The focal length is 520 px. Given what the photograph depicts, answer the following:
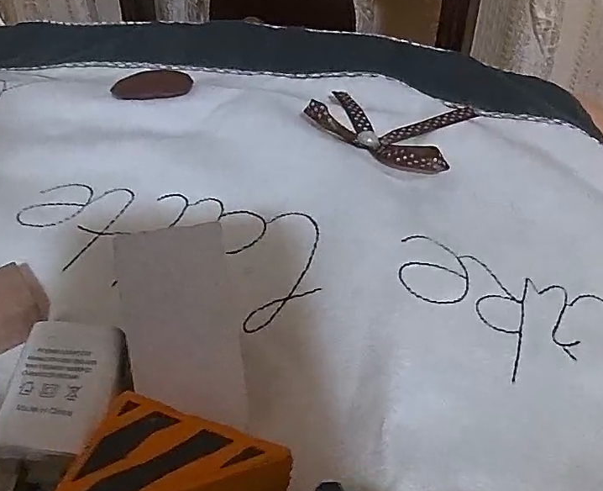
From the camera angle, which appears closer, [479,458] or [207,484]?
[207,484]

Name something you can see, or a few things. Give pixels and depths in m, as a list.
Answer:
- orange striped wedge (159, 485): 0.090 m
- soft white cloth (432, 405): 0.141 m

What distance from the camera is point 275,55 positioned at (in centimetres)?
33.2

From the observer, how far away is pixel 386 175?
0.745 feet

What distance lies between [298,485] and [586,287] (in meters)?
0.144

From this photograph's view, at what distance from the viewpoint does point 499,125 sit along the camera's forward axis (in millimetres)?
276

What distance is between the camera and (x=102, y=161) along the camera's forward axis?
23.0cm

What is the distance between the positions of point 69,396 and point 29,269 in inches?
3.13

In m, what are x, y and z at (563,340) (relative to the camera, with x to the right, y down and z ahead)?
(0.095, 0.028, 0.167)

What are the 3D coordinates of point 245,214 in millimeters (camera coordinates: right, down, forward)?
(-21, -12, 201)

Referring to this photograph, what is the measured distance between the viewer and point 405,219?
0.205 m

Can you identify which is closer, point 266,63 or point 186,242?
point 186,242

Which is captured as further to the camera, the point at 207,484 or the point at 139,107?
the point at 139,107

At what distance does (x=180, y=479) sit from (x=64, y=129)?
0.221m

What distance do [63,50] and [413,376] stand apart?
1.156ft

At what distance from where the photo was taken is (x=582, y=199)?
235mm

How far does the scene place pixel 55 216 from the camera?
0.651ft

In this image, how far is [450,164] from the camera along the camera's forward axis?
239mm
